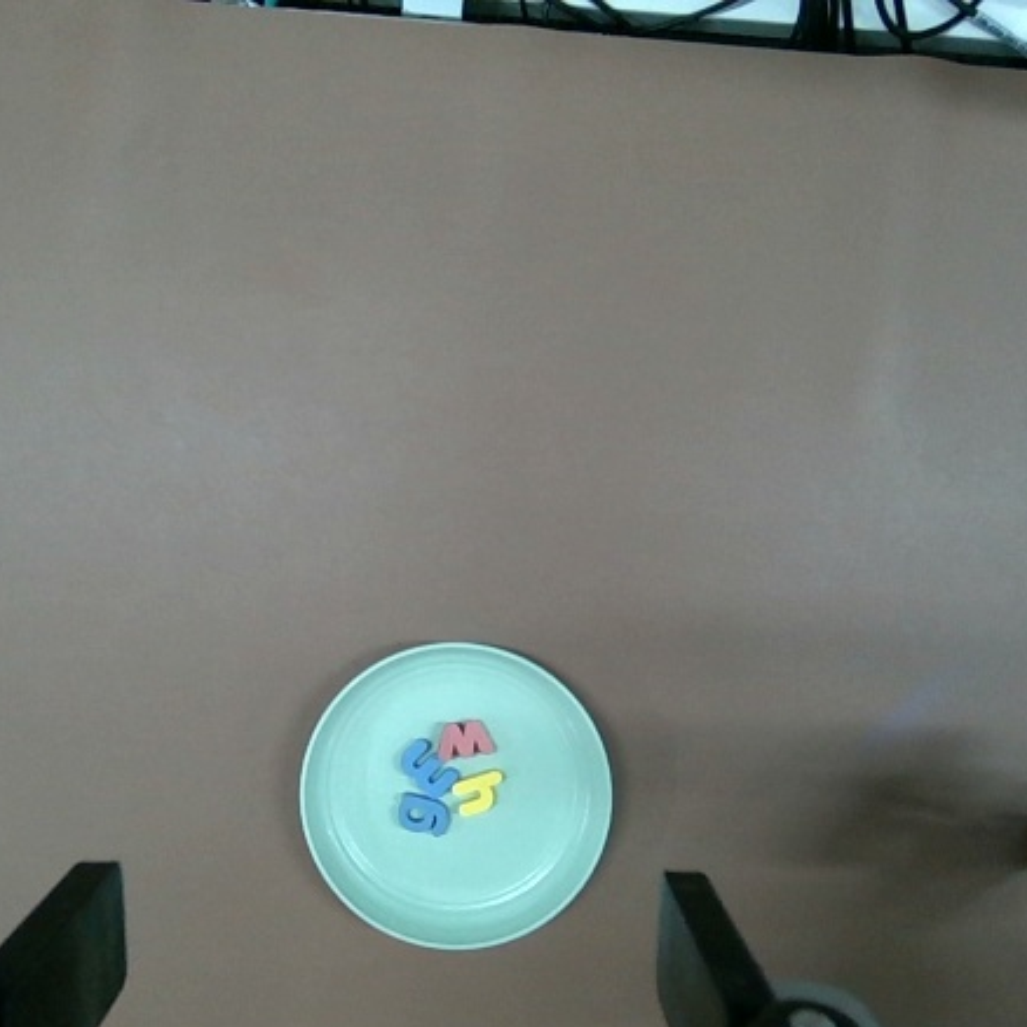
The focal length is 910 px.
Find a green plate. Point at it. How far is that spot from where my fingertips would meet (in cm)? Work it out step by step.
Where the fingertips would meet: pixel (393, 916), depth ≈ 16.4 cm
Green plate: pixel (477, 885), depth ≈ 60.1 cm
Ahead = object depth − fingertip depth = 60.1 − 16.4 = 43.7 cm
Right of the fingertips ≈ 2.8 cm
Down from the fingertips ≈ 14.5 cm
Distance = √(ahead² + right² + down²) = √(43.7² + 2.8² + 14.5²) = 46.1 cm
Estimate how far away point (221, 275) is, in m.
0.594
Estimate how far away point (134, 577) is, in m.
0.603
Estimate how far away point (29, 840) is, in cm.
61.1
